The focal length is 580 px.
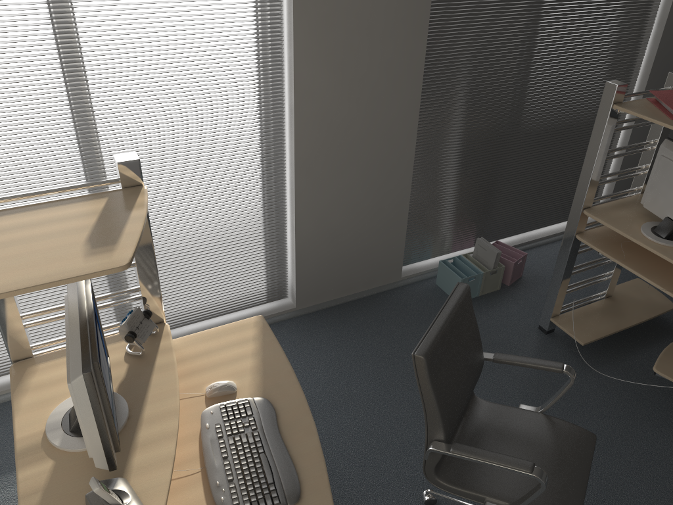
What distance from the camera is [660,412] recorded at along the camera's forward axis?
3128mm

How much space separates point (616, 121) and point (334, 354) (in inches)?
77.5

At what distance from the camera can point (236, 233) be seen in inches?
131

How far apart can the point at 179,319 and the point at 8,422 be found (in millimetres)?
996

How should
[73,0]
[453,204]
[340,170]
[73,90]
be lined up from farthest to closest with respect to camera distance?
[453,204] > [340,170] > [73,90] > [73,0]

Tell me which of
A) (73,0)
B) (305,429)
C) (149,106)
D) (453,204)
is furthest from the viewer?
(453,204)

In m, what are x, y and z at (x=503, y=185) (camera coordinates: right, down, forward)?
(1.20, -0.48, 4.17)

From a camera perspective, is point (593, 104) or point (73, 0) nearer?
point (73, 0)

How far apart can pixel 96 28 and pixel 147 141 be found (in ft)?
1.76

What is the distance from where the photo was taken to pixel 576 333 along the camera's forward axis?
11.3 feet

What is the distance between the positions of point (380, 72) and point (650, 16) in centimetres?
221

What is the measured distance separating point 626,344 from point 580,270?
0.56m

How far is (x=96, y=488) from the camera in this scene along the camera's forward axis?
1.47 meters

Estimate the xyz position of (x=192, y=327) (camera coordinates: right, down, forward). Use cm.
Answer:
(-87, 46, 352)

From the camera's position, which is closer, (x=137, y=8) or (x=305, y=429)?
(x=305, y=429)

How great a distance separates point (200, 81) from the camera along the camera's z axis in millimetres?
2796

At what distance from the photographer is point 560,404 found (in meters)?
3.16

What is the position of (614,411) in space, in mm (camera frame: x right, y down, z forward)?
(1491, 854, 3122)

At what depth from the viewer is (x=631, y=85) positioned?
428 cm

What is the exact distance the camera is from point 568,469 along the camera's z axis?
215 centimetres

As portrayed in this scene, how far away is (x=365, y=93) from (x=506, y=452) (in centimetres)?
195

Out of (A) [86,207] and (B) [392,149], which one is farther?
(B) [392,149]

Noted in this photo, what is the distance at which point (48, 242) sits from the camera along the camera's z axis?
1624 mm
